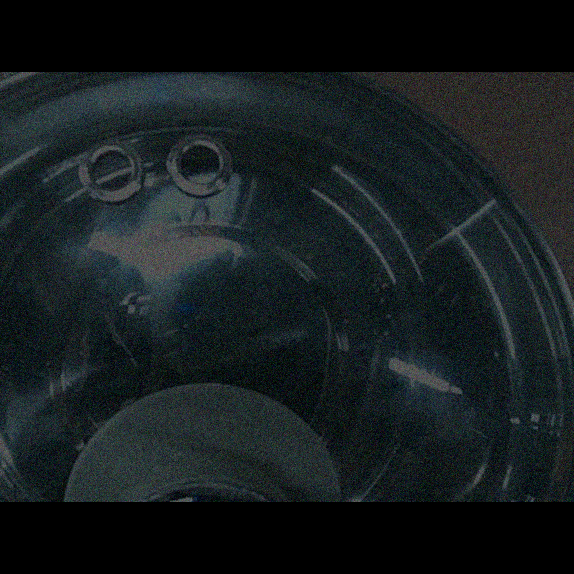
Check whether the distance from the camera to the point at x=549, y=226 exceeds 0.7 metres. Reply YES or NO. NO
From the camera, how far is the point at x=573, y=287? 0.339 metres
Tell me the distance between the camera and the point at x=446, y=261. 0.190 metres
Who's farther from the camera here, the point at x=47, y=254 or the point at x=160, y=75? the point at x=47, y=254
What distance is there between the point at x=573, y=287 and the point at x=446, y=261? 0.183 metres
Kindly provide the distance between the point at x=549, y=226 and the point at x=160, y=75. 0.244 metres
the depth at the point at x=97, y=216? 0.183 metres
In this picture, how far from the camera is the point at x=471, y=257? 0.186 metres
